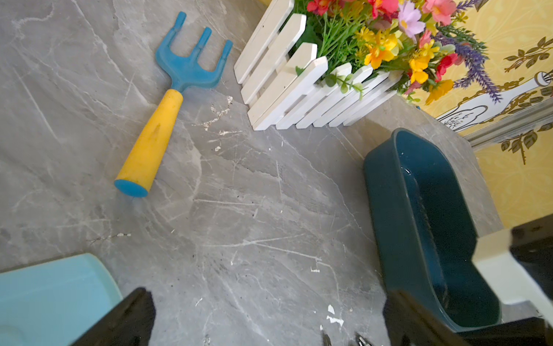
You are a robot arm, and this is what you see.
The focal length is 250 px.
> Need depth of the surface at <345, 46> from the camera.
23.1 centimetres
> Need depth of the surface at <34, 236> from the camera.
15.7 centimetres
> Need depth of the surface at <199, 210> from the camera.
22.6 centimetres
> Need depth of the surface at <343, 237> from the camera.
31.8 centimetres
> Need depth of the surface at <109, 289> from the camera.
16.6 centimetres
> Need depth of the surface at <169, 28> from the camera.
28.0 centimetres
